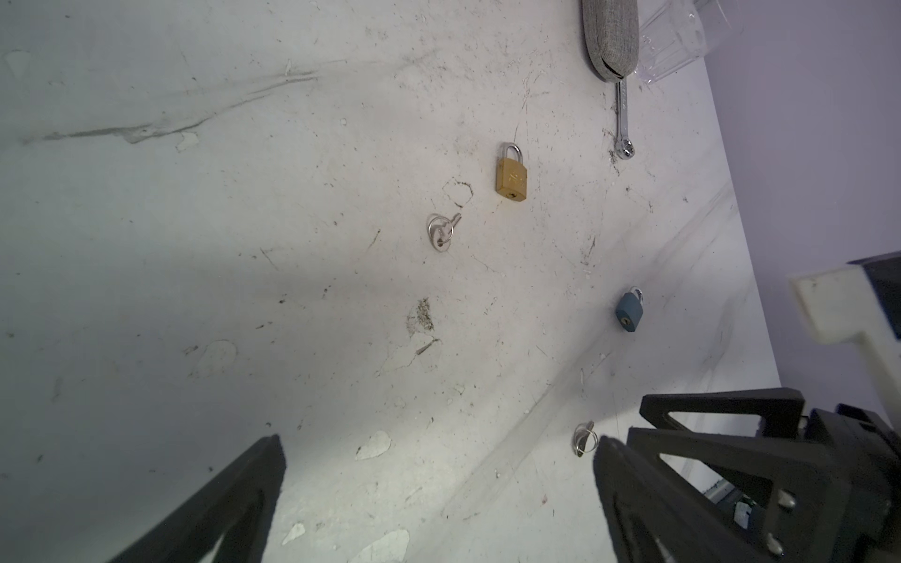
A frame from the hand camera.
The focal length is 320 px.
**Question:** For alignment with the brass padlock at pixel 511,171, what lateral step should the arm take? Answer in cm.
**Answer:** 5.5 cm to the right

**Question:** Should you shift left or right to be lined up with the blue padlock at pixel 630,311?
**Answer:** right

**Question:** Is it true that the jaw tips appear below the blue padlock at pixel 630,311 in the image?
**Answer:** yes

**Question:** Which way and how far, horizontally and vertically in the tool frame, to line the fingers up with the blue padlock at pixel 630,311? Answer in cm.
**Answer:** 17.3 cm to the right, then 6.6 cm down

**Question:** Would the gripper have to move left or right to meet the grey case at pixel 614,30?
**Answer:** right

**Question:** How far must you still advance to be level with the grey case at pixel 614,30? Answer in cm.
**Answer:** 32.8 cm

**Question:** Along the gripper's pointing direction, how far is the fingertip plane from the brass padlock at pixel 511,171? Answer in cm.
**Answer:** 18.4 cm

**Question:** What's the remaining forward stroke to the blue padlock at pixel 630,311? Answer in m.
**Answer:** 0.179 m

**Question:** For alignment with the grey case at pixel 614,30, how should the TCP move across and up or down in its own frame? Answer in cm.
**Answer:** 18.0 cm to the right, then 15.3 cm up

